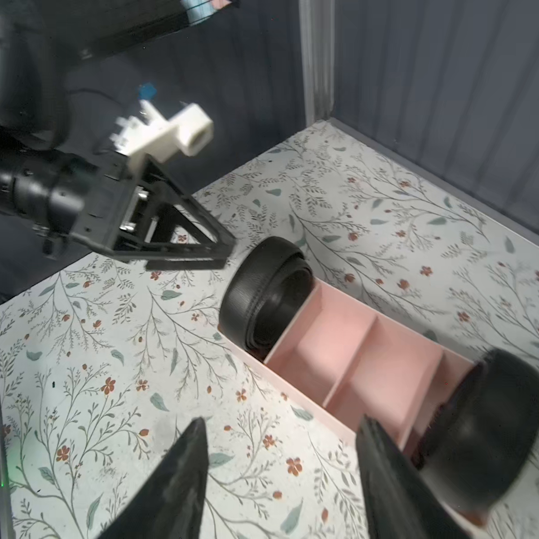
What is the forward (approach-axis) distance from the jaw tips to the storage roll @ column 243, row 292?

7.5 in

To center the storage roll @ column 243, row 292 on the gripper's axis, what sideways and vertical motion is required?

1.8 in left; 2.7 in down

